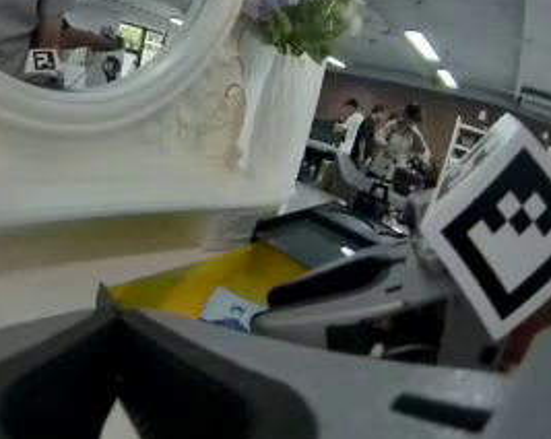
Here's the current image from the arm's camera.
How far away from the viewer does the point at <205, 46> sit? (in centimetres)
approximately 40.5 centimetres
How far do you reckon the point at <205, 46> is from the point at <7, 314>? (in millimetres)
approximately 423 millimetres
